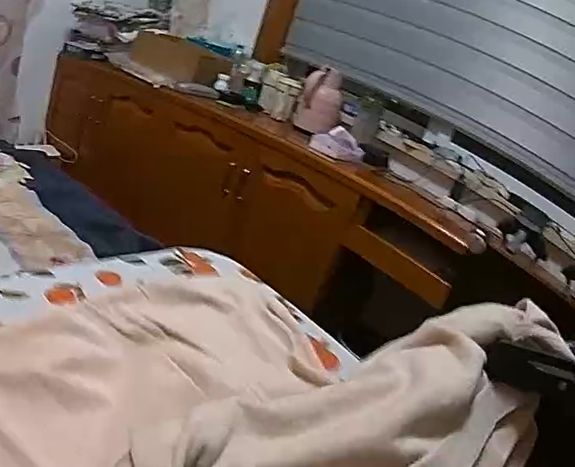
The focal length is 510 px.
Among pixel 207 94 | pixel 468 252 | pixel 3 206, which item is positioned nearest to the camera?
pixel 468 252

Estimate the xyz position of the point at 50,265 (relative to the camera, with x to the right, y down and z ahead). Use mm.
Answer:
(-418, 45, 846)

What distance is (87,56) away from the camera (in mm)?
1882

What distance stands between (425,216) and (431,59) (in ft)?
2.20

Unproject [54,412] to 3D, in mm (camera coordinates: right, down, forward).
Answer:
(-108, 82, 210)

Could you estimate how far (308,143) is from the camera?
58.93 inches

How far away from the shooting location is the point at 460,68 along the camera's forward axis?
61.96 inches

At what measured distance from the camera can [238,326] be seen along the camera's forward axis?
1.068 feet

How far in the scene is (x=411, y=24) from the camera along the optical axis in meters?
1.64

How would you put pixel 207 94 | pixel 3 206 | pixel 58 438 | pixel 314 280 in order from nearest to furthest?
1. pixel 58 438
2. pixel 3 206
3. pixel 314 280
4. pixel 207 94

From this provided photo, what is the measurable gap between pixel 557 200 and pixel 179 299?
145.5 centimetres

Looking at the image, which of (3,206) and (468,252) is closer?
(468,252)

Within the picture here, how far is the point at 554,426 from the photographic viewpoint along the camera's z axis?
2.527 ft

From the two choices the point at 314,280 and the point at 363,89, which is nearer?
the point at 314,280

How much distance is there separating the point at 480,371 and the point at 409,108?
161.0 centimetres

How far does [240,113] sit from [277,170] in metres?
0.32

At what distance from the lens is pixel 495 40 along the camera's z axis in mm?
1497

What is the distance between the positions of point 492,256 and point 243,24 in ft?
4.91

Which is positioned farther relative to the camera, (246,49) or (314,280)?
(246,49)

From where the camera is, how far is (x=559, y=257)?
130.1 cm

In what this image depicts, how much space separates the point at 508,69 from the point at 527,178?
34.8 centimetres

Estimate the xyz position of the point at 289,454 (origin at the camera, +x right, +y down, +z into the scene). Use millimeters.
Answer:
(2, 63, 140)

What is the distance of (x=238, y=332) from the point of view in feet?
1.05
